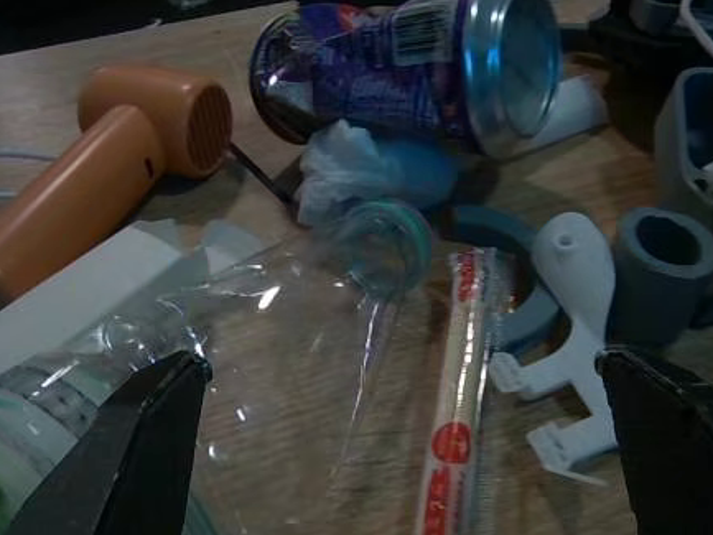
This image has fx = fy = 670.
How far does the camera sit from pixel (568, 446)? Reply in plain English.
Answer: The camera sees pixel (568, 446) at a depth of 0.173 metres.
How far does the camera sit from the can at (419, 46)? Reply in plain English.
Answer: The camera sees the can at (419, 46) at a depth of 0.229 metres.
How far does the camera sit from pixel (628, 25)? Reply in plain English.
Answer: The camera sees pixel (628, 25) at a depth of 0.336 metres.
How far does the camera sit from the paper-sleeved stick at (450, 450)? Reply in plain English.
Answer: The camera sees the paper-sleeved stick at (450, 450) at a depth of 0.168 metres.
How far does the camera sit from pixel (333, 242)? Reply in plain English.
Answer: The camera sees pixel (333, 242) at a depth of 0.232 metres.
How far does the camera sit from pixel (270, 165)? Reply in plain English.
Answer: The camera sees pixel (270, 165) at a depth of 0.300 metres.
